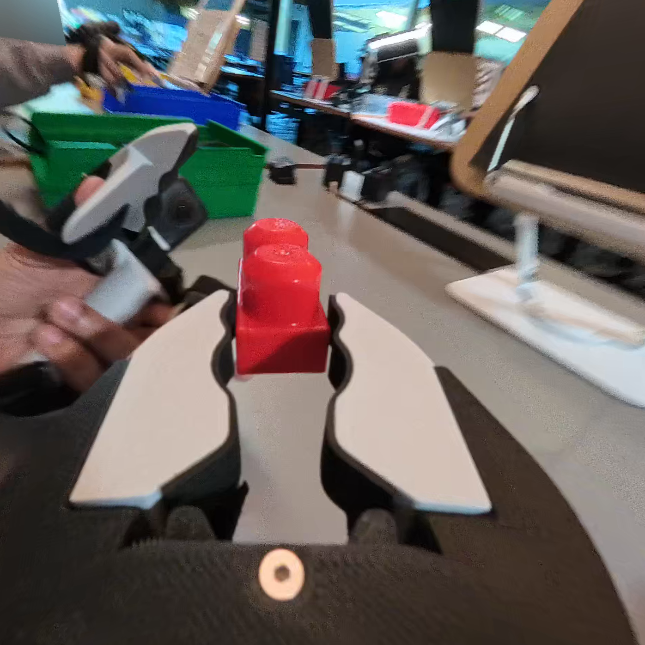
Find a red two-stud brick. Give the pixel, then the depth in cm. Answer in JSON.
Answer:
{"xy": [279, 320], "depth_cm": 12.2}

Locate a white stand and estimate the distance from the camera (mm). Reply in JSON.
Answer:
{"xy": [584, 344], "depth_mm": 430}

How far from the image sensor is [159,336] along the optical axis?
99mm

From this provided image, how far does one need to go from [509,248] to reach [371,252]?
0.905 ft

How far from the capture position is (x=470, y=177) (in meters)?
0.425

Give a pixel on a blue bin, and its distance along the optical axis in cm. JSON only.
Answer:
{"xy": [176, 104], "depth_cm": 78.0}

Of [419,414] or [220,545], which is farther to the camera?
[419,414]

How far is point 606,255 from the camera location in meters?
2.427

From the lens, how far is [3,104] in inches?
25.52

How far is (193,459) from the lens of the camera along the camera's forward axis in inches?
2.68

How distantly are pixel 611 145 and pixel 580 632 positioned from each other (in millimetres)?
407

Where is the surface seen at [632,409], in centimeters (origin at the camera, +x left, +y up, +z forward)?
(-26.7, -7.4, 35.8)

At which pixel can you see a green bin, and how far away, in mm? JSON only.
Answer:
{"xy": [224, 171], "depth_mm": 500}

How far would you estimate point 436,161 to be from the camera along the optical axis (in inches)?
80.16

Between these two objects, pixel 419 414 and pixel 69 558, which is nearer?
pixel 69 558

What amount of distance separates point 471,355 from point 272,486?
24.0 centimetres

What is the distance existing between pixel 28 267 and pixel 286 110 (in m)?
3.272

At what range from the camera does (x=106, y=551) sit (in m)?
0.053

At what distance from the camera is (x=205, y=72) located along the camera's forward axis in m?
1.079

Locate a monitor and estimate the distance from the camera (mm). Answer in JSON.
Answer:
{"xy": [632, 66], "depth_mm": 344}

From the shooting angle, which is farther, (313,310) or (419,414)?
(313,310)

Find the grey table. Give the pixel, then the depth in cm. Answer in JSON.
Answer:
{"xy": [440, 306], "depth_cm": 45.3}

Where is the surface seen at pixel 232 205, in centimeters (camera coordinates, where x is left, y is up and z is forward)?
(13.8, 17.9, 54.4)
